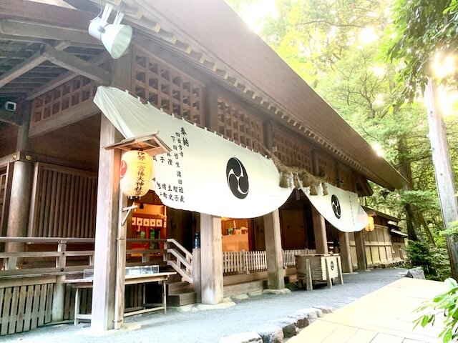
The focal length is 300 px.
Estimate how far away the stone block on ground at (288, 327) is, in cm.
367.8
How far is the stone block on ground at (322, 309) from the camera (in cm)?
460.9
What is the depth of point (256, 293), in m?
7.352
